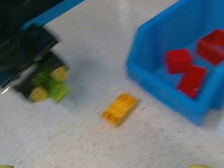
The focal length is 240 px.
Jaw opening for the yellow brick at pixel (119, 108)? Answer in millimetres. About 34 mm
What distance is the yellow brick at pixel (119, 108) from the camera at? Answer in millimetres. About 401 mm
